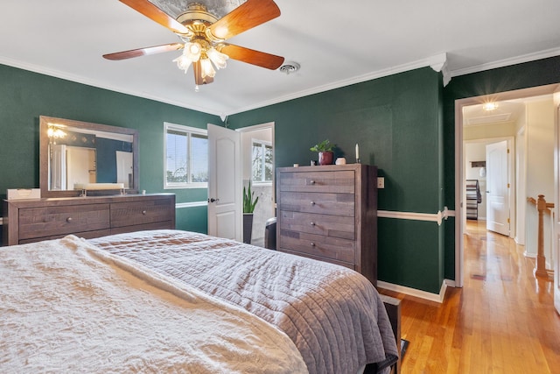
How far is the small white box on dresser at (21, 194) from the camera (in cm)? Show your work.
Edges: (6, 194), (40, 193)
Real size ≈ 32.2 cm
Size in pixels = sqrt((40 - 6)^2 + (194 - 193)^2) = 34 px
Focal length ≈ 260 px
Depth = focal length * real size / size in pixels = 260 * 32.2 / 34 = 246.2 cm
